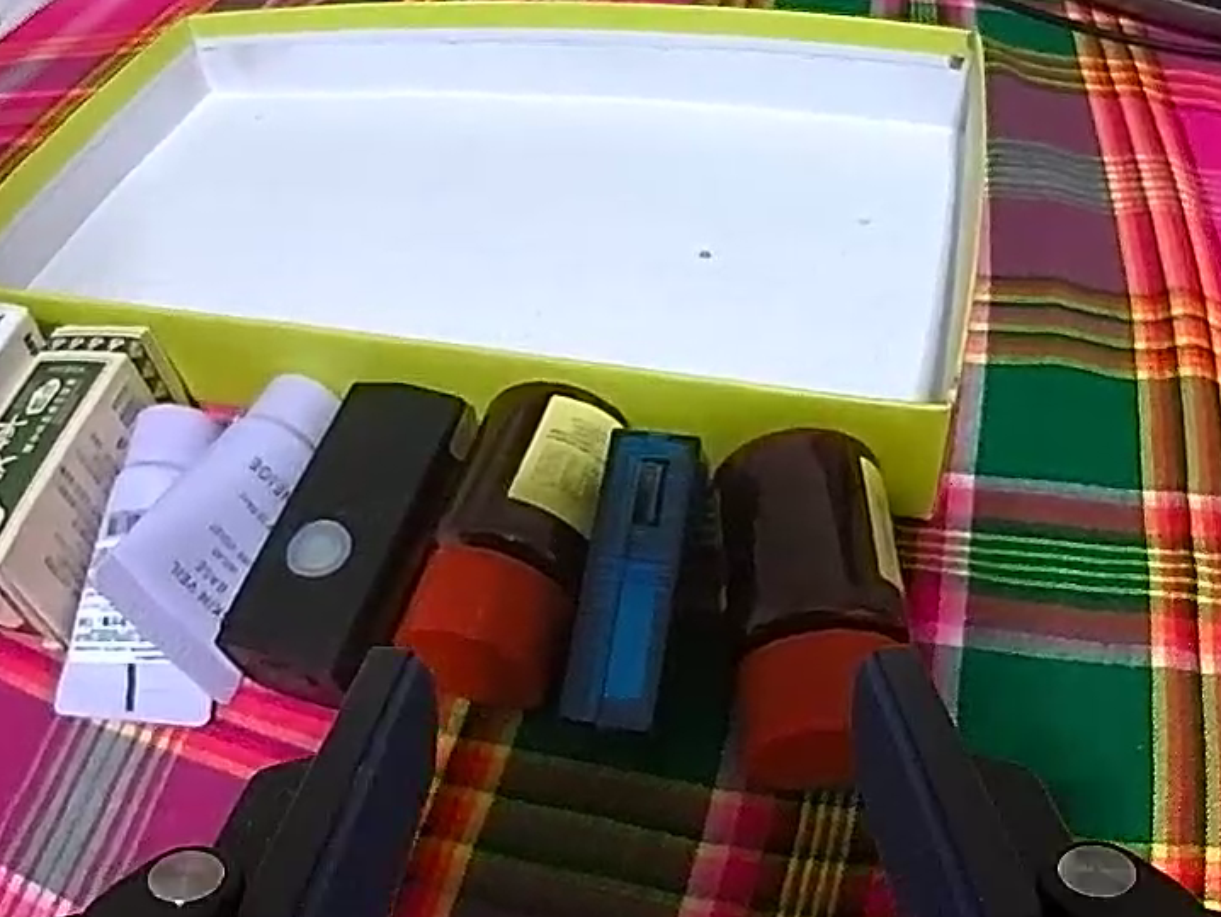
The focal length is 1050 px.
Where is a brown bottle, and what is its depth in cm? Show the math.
Location: (812, 552)
Endpoints: (730, 616), (904, 599)
Size in the image = sqrt((904 - 730)^2 + (616 - 599)^2) = 175 px
True size ≈ 2.9 cm
Distance from the camera = focal length * true size / size in the image = 1050 * 2.9 / 175 = 17.4 cm
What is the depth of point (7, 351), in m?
0.212
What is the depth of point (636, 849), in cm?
16.5
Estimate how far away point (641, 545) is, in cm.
17.3
